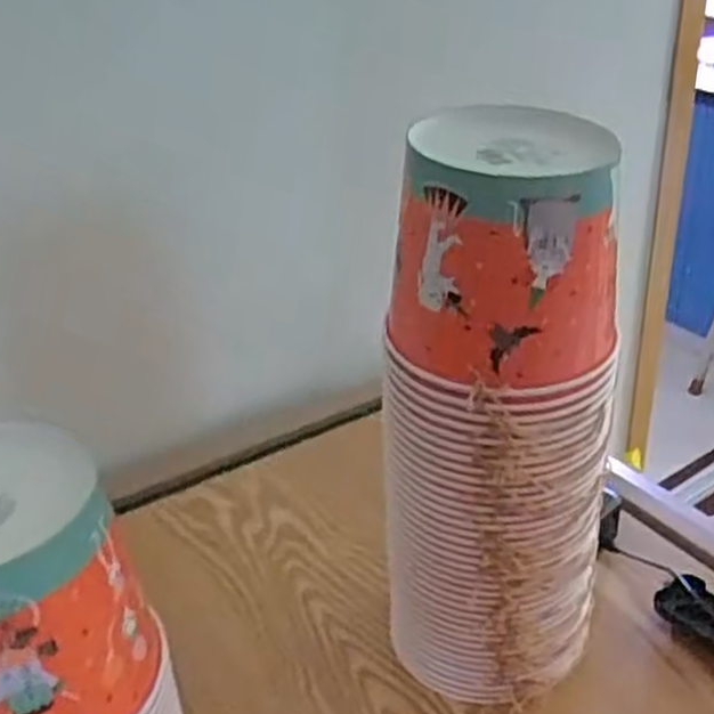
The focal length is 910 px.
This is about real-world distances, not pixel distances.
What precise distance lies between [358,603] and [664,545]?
0.29 m

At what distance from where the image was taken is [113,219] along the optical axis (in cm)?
105.4

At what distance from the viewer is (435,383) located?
568 millimetres

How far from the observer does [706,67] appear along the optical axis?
252.5 centimetres

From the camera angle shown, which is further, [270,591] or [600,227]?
[270,591]

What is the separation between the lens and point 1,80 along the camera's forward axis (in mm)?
911

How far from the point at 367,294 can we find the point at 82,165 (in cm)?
34.8

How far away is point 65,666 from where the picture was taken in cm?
47.8

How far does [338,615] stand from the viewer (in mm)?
790

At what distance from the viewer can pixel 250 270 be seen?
1.16m

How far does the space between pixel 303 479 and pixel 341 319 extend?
291 mm

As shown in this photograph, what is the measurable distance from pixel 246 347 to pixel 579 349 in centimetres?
67.9

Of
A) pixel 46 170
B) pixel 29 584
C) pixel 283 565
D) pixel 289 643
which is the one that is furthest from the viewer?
pixel 46 170

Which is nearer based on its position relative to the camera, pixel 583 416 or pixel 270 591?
pixel 583 416

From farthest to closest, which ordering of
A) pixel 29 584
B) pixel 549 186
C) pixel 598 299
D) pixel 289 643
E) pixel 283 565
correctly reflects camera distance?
pixel 283 565
pixel 289 643
pixel 598 299
pixel 549 186
pixel 29 584

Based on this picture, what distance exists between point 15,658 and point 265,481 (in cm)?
49.9

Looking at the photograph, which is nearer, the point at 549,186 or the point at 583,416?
the point at 549,186

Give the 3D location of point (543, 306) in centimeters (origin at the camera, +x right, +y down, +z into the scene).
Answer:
(11.3, -3.0, 53.6)

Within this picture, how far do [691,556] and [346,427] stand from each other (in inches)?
15.72

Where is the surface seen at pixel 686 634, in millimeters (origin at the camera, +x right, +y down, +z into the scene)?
(274, 232, 716)

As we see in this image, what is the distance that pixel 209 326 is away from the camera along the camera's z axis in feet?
3.82

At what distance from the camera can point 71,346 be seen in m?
1.13

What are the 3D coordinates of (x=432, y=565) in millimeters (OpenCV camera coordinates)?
(55, 146, 630)
